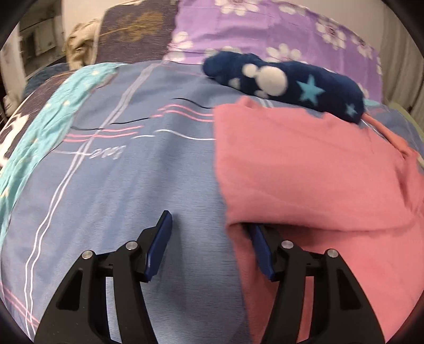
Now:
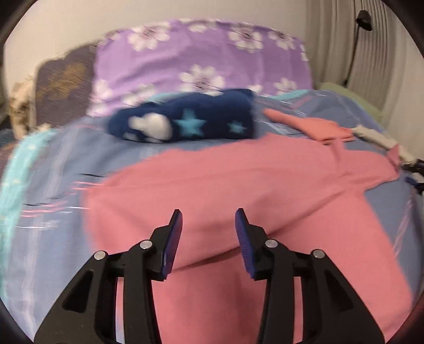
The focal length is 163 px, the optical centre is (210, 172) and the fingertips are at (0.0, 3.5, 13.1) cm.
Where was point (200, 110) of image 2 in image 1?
[320, 79]
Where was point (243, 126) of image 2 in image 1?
[355, 110]
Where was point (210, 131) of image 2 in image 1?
[325, 103]
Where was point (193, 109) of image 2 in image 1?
[313, 76]
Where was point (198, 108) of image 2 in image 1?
[318, 76]
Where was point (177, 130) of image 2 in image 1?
[294, 90]
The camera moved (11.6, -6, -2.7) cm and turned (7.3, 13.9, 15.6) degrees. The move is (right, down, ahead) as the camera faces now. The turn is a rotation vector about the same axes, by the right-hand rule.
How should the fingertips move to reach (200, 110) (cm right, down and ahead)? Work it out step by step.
In image 1: (320, 79)
Lens distortion: too large to triangulate
Estimated depth ≈ 29.4 cm
Right of the camera ≈ -1.9 cm
Down from the camera ≈ -11.8 cm
Offset = (right, down, depth) - fingertips = (-1.9, -11.8, 29.4) - (0.0, 3.5, 13.1) = (-1.9, -15.3, 16.3) cm
Is that point where the fingertips would close? no
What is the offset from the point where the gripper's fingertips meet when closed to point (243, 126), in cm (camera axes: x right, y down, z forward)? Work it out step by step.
In image 1: (355, 110)
Lens distortion: too large to triangulate
Estimated depth ≈ 29.5 cm
Right of the camera ≈ 6.4 cm
Down from the camera ≈ -8.7 cm
Offset = (right, down, depth) - fingertips = (6.4, -8.7, 29.5) - (0.0, 3.5, 13.1) = (6.4, -12.2, 16.4) cm
Is that point where the fingertips would close? no
